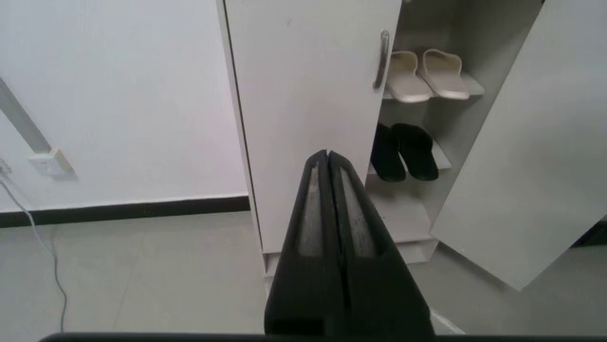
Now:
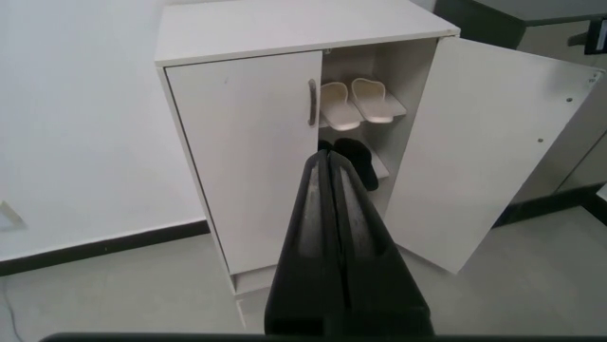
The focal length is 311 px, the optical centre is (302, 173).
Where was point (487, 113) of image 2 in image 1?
[599, 91]
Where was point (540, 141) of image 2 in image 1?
out of view
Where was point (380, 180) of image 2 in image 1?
[441, 171]
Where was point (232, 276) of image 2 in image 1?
[265, 256]
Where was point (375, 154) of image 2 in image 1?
[435, 142]
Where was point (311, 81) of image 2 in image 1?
[384, 33]
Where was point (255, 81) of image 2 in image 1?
[321, 25]
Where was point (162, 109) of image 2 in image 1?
[216, 70]
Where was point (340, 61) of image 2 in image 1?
[411, 31]
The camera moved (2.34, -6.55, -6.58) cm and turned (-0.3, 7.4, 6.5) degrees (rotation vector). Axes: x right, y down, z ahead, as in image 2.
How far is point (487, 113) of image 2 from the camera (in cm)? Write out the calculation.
In image 1: (599, 91)
Lens distortion: too large to triangulate
Depth: about 61.5 cm
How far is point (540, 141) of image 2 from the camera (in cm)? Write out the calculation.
In image 1: out of view, so can't triangulate
Depth: about 59.1 cm
